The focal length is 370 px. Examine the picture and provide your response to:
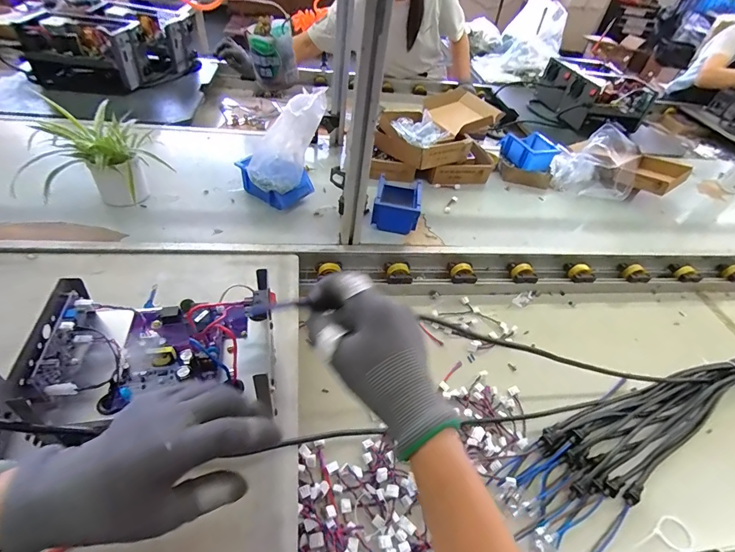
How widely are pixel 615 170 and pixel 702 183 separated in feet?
1.294

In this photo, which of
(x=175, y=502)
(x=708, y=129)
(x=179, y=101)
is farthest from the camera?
(x=708, y=129)

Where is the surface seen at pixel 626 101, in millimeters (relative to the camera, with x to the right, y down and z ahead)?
(964, -646, 1389)

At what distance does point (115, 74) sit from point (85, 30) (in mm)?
172

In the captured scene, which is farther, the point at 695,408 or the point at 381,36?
the point at 695,408

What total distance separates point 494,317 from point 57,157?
0.940m

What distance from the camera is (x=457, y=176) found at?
1023 millimetres

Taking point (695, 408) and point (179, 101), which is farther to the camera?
point (179, 101)

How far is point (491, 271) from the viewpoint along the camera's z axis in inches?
34.33

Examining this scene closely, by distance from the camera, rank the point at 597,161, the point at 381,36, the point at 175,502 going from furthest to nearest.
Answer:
the point at 597,161, the point at 381,36, the point at 175,502

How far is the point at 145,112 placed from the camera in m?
1.191

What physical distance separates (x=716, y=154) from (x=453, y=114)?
1.406m

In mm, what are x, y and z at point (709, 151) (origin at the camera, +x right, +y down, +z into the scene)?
(1536, -558, 1677)

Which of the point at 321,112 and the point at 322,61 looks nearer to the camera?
the point at 321,112

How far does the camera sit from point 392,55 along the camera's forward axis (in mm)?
1501

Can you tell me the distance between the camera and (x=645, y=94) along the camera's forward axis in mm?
1382

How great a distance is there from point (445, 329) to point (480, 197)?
42.0cm

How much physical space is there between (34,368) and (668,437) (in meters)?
0.916

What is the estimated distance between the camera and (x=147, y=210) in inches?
33.20

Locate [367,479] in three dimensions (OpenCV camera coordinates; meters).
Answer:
(0.000, 0.301, 0.553)

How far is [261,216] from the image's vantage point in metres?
0.846

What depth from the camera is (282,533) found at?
0.435m

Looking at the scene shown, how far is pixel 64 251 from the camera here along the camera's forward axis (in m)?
0.712
